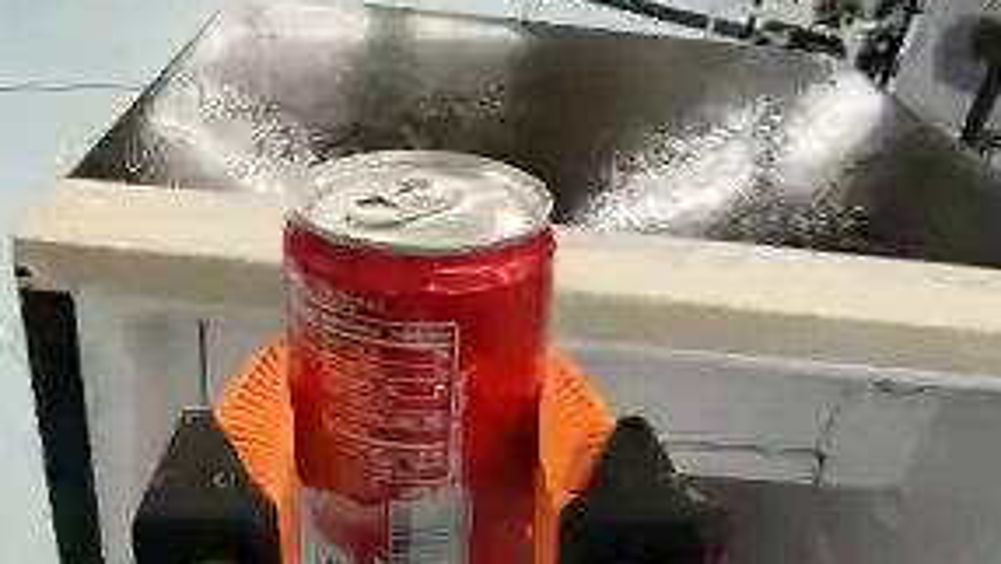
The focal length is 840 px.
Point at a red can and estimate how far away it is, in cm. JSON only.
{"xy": [418, 257], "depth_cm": 15.2}
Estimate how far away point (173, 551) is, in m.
0.127
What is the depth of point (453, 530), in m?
0.171
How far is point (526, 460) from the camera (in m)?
0.174
